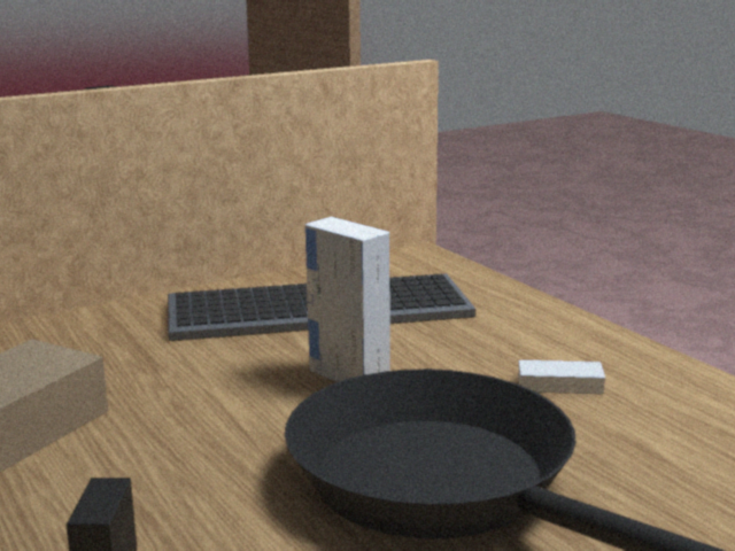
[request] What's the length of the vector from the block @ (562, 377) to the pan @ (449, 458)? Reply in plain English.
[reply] That's roughly 18.3 cm.
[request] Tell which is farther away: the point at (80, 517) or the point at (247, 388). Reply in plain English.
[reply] The point at (247, 388) is the farther one.
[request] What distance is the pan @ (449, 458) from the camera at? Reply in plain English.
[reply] The camera is 88.7 cm from the pan @ (449, 458).
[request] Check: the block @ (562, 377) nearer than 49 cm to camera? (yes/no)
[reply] no
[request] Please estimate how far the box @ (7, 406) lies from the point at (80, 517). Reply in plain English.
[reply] Roughly 21.5 cm.
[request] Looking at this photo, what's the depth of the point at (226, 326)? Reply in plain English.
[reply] I'd estimate 116.2 cm.
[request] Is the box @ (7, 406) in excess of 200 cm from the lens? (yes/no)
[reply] no
